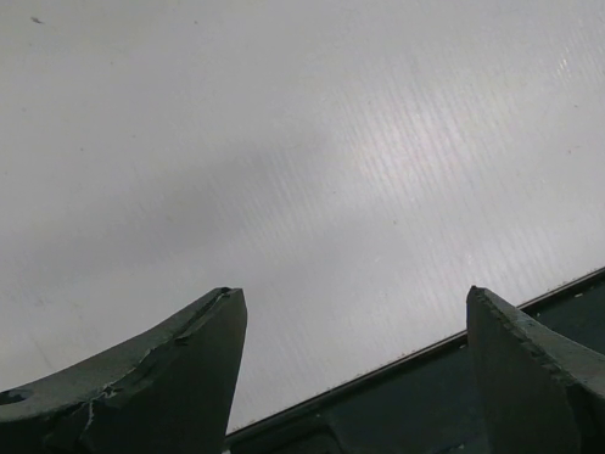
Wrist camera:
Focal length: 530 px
camera to the surface at column 483, row 440 distance pls
Round it. Write numbers in words.
=> Thirty-four centimetres
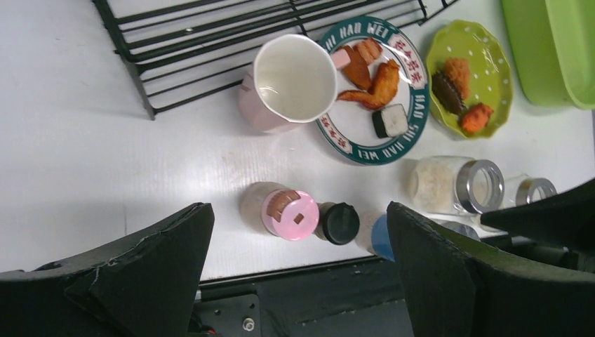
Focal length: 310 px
camera to the surface at column 561, row 164 distance pls
Round it. Write numbers in words.
=> Sixty-one centimetres
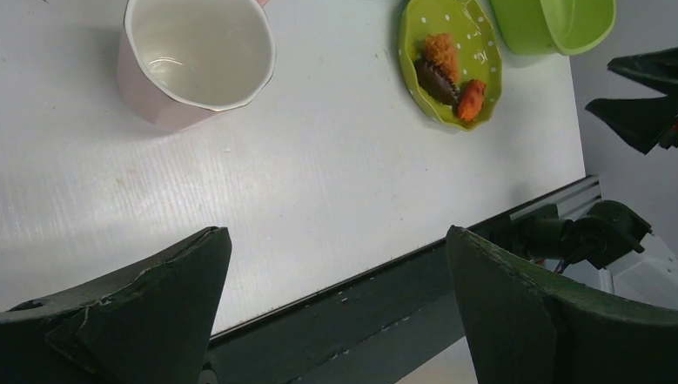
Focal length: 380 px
camera to the surface at column 506, row 208 distance pls
Round it. Write numbers in words.
=> Fifty-seven centimetres
